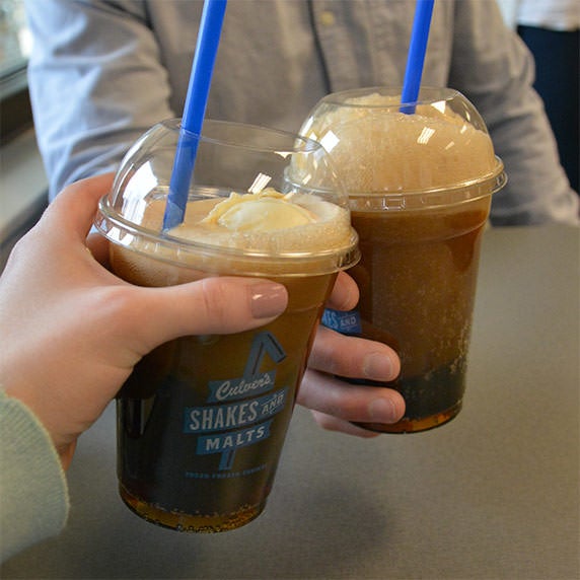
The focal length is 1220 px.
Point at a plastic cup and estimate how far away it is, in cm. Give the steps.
Pixel: (226, 376)
Edges: (196, 531), (241, 127)
Size in the image = √((241 − 196)² + (531 − 127)²) = 406 px
True size ≈ 15.6 cm
Distance = focal length × true size / size in the image = 1220 × 15.6 / 406 = 46.9 cm
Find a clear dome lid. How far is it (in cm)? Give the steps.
Pixel: (239, 183)
Edges: (114, 189), (349, 213)
Size in the image = √((349 − 114)² + (213 − 189)²) = 236 px
True size ≈ 9.1 cm
Distance = focal length × true size / size in the image = 1220 × 9.1 / 236 = 47.0 cm
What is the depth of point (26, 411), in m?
0.43
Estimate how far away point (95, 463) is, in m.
0.56
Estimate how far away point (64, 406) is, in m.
0.44
